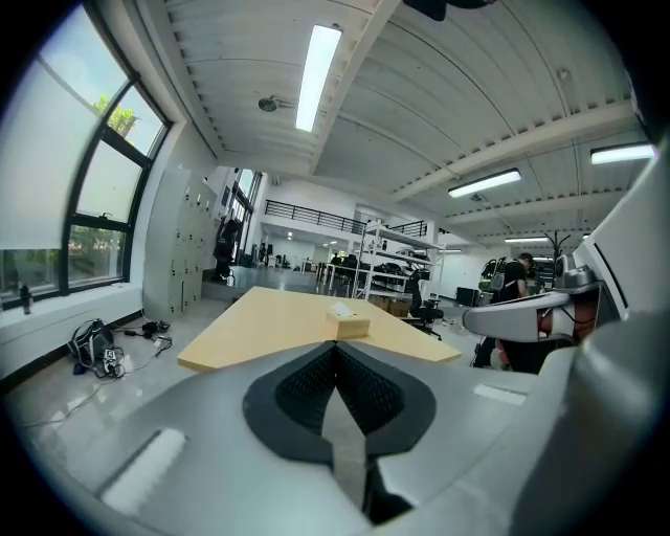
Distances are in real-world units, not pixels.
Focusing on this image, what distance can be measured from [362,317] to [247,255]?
16.371 feet

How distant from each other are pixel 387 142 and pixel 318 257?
4.301 meters

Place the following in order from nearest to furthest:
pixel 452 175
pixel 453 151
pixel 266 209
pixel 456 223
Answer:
1. pixel 453 151
2. pixel 452 175
3. pixel 456 223
4. pixel 266 209

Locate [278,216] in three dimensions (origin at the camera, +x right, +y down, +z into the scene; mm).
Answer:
(-1814, -1669, 4796)

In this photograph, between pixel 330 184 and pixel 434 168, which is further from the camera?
pixel 330 184

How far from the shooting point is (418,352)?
0.543 metres

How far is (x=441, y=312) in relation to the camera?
8.210 feet

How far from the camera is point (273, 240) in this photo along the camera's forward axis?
5.117 m

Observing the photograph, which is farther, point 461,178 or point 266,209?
point 266,209

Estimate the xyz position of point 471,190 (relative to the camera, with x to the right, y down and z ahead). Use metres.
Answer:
(2.074, -1.191, 1.824)

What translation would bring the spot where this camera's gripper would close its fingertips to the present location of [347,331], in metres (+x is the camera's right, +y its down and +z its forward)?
(0.038, 0.199, 0.492)

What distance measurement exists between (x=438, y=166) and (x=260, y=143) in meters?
2.975

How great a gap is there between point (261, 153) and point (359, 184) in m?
2.039

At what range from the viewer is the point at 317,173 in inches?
109.77

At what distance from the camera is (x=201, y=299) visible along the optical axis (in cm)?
224.3

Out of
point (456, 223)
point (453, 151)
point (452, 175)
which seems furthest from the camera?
point (456, 223)

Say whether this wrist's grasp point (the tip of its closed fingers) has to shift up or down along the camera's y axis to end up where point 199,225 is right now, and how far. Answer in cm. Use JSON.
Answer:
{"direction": "up", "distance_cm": 64.6}

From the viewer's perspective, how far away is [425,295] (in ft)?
12.060

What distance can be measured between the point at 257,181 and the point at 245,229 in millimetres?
1685

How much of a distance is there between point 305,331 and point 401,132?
2414 millimetres

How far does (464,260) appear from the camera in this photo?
5.283m

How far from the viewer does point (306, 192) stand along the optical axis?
4870mm

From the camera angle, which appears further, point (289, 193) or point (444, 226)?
point (289, 193)

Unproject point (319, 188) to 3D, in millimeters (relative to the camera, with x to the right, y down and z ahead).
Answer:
(-525, -2663, 4983)

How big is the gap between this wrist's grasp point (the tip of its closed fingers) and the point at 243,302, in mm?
827

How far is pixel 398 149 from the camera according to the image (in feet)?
6.241

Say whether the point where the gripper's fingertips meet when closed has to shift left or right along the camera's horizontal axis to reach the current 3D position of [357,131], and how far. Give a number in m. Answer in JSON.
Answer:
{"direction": "right", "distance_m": 0.287}
